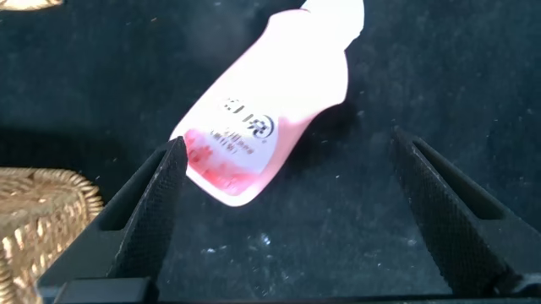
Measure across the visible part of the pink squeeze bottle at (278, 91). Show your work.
Real size ≈ 4.5 cm
Opposite edges: (240, 58), (311, 120)
Size in the image = √((311 − 240)² + (120 − 58)²) = 94 px
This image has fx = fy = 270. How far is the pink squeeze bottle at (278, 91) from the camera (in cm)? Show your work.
Distance from the camera = focal length × real size ÷ size in the image = 270 × 4.5 ÷ 94 = 12.9 cm
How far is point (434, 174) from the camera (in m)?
0.092
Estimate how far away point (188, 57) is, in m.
0.153
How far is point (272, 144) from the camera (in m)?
0.133
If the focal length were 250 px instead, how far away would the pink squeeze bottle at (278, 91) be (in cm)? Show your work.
Distance from the camera = focal length × real size ÷ size in the image = 250 × 4.5 ÷ 94 = 12.0 cm
